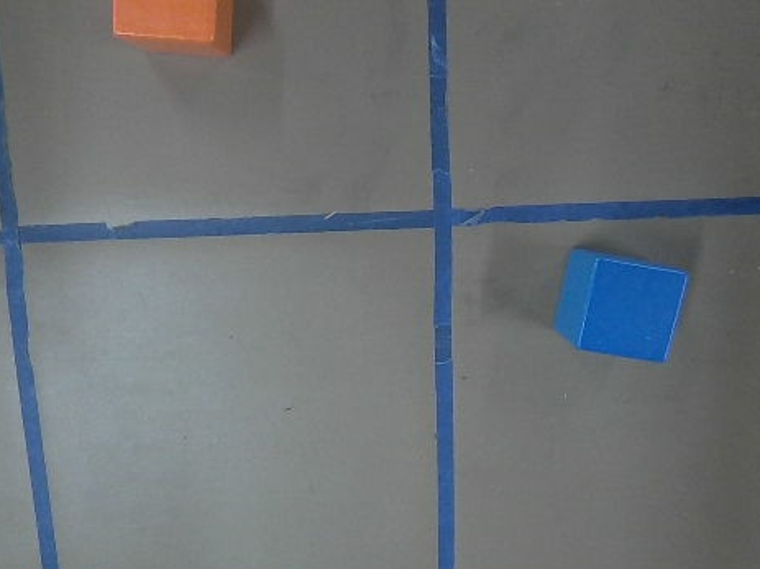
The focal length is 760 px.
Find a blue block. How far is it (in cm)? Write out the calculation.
Position in the image: (619, 304)
Endpoints: (562, 294), (676, 319)
Apparent size = sqrt((676 - 562)^2 + (319 - 294)^2) = 117 px
True size ≈ 6.1 cm
Distance from the camera = focal length * true size / apparent size = 760 * 6.1 / 117 = 39.6 cm
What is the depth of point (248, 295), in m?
0.439
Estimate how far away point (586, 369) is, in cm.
44.9
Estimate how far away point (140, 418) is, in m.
0.453
